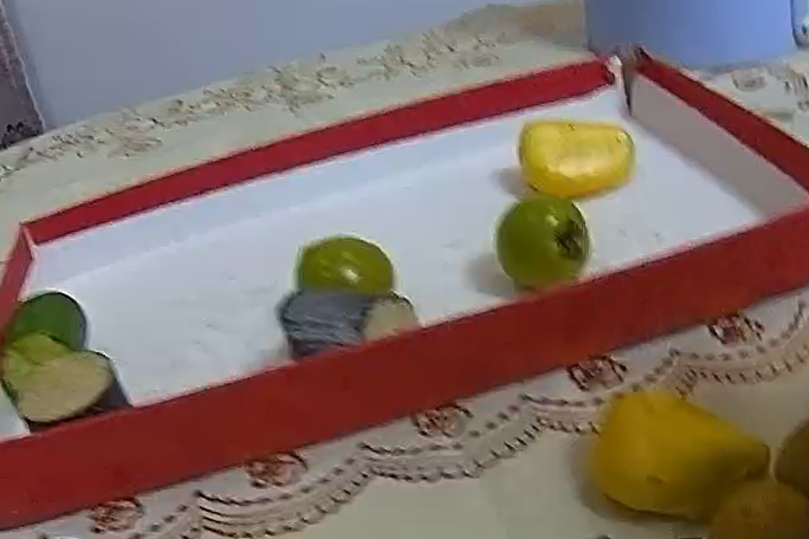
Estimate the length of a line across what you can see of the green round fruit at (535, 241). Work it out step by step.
Actual size: about 3.3 cm
Endpoints: (497, 255), (586, 225)
Apparent size = sqrt((586 - 497)^2 + (255 - 225)^2) = 94 px
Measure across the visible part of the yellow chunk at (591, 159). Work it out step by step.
Actual size: about 5.0 cm
Endpoints: (519, 159), (633, 159)
Apparent size = 633 - 519 = 114 px
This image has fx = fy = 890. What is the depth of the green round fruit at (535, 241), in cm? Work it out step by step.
Distance from the camera = focal length * actual size / apparent size = 890 * 3.3 / 94 = 31.2 cm
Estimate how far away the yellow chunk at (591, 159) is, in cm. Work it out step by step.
Distance from the camera = focal length * actual size / apparent size = 890 * 5.0 / 114 = 39.0 cm
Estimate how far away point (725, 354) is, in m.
0.271
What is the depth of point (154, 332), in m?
0.345
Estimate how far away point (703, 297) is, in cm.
27.7
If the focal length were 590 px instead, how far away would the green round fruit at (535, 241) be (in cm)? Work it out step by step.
Distance from the camera = focal length * actual size / apparent size = 590 * 3.3 / 94 = 20.7 cm
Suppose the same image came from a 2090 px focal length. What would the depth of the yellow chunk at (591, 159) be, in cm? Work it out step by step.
Distance from the camera = focal length * actual size / apparent size = 2090 * 5.0 / 114 = 91.7 cm
